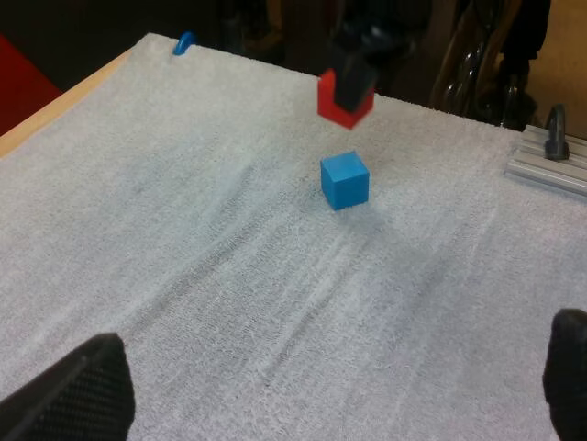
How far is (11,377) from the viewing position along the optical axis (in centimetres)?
47.3

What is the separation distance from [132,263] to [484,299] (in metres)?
0.336

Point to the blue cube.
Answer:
(345, 180)

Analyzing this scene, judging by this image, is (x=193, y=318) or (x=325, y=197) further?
(x=325, y=197)

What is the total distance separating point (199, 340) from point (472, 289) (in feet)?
0.816

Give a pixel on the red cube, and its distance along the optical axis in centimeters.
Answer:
(346, 117), 50.5 centimeters

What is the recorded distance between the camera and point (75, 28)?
3.532 feet

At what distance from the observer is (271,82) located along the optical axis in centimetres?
77.1

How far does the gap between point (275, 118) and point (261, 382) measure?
1.208 feet

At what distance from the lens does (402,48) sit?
442 millimetres

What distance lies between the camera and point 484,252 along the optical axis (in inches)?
21.24

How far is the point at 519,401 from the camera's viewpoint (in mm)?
434

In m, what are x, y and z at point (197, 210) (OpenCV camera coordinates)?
(-0.116, -0.021, 0.602)

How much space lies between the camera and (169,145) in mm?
685

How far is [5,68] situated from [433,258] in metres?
0.869

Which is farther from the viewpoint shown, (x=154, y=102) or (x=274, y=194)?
(x=154, y=102)

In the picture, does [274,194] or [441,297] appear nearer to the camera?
[441,297]

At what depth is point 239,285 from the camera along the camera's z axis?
528 millimetres

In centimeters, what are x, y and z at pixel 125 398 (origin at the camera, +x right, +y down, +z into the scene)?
(-3.0, 2.8, 9.5)
